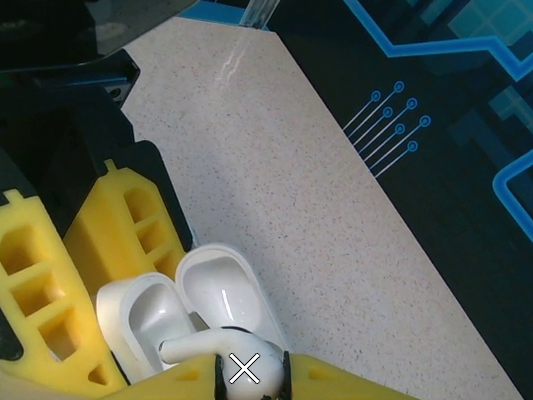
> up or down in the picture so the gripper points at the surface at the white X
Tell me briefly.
The gripper should go up.
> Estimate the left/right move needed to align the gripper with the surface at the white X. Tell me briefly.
Maybe 2 mm left.
